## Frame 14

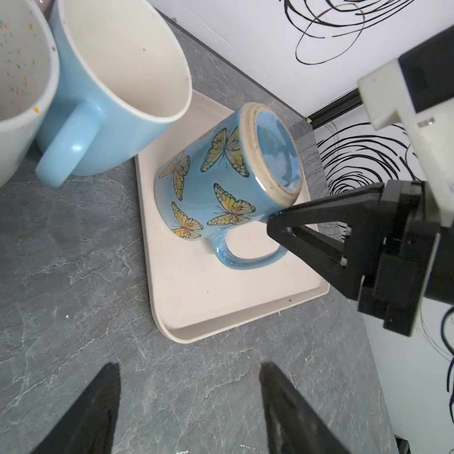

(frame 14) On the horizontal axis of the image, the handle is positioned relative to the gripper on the left.
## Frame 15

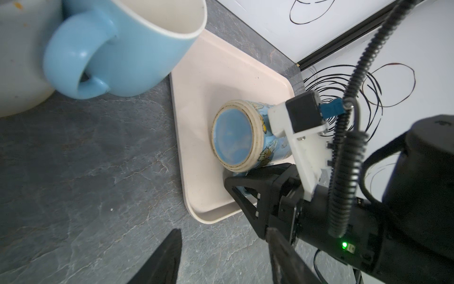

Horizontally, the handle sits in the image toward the left.
